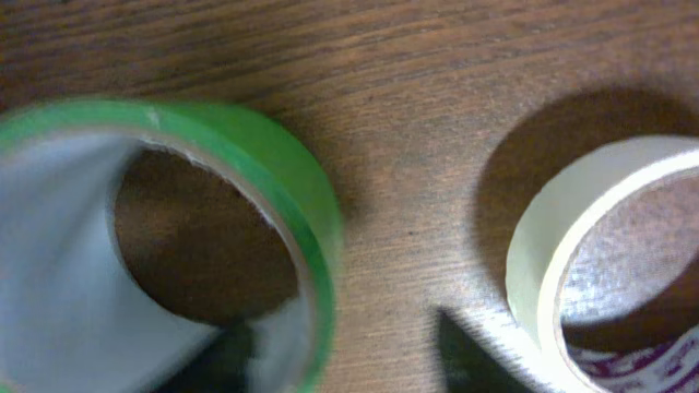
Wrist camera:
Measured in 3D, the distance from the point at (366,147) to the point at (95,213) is 9.4 cm.
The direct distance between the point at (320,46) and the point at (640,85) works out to 10.2 cm.
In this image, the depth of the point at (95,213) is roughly 11.8 cm.
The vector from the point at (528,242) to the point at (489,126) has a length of 4.0 cm.
